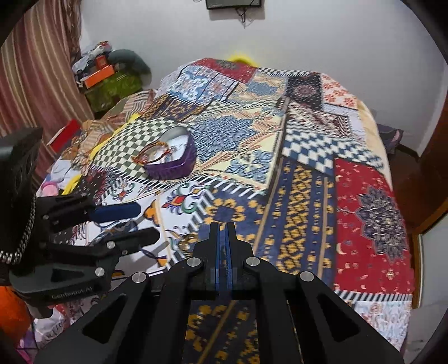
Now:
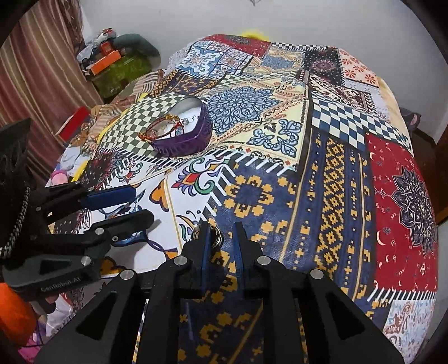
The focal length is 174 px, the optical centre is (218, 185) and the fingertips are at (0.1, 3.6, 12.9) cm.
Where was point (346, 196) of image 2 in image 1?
[309, 214]
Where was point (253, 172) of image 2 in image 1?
[229, 196]
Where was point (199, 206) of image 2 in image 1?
[184, 223]
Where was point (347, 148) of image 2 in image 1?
[313, 173]
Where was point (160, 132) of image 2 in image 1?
[151, 157]
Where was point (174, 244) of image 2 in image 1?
[164, 253]
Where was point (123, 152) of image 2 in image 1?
[116, 172]
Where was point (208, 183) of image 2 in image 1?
[191, 204]
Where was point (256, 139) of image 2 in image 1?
[233, 168]
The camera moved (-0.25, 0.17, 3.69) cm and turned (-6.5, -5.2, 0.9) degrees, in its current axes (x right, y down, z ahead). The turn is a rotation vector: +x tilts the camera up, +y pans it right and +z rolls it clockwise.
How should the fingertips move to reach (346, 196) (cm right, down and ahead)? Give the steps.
In image 1: (309, 214)
Lens distortion: too large to triangulate
Depth by eye ≈ 13.3 cm
Right of the camera ≈ 12.3 cm
Down from the camera ≈ 1.1 cm
Offset = (right, down, depth) - fingertips = (12.3, 1.1, 13.3) - (0.1, 3.6, 12.9) = (12.2, -2.5, 0.4) cm
Is that point where the fingertips would close? no
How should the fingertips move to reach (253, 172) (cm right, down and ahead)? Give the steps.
In image 1: (229, 196)
Lens distortion: small
Corrected for the turn = (229, 196) rotated by (6.5, 5.2, -0.9) degrees = (245, 176)
Disparity in x = 245 - 253 = -8 px, too small to triangulate
Depth by eye ≈ 15.6 cm
Right of the camera = (x - centre x) · depth / focal length = (253 - 218) · 15.6 / 174 = 3.1 cm
Down from the camera = (y - centre y) · depth / focal length = (172 - 185) · 15.6 / 174 = -1.2 cm
Offset = (right, down, depth) - fingertips = (3.1, -1.2, 15.6) - (0.1, 3.6, 12.9) = (3.0, -4.8, 2.7) cm
Is that point where the fingertips would close? no
